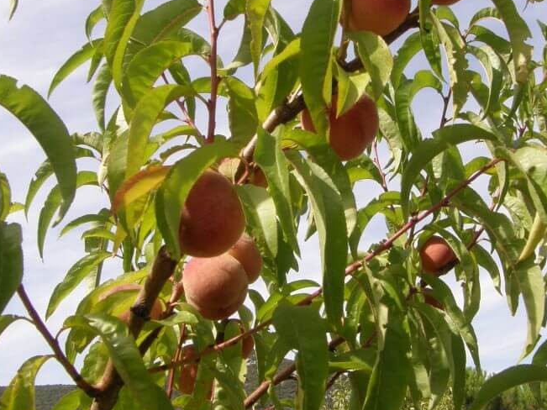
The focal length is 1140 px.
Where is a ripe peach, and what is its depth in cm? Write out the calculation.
Position in the image: (211, 217)
Edge pixels: (202, 257), (220, 173)
Span in pixels = sqrt((220 - 202)^2 + (257 - 173)^2) = 86 px
Real span: about 6.9 cm
Distance from the camera = focal length * real span / span in pixels = 1140 * 6.9 / 86 = 91.5 cm
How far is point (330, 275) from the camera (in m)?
0.841
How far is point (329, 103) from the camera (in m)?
0.916
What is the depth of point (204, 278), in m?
0.994
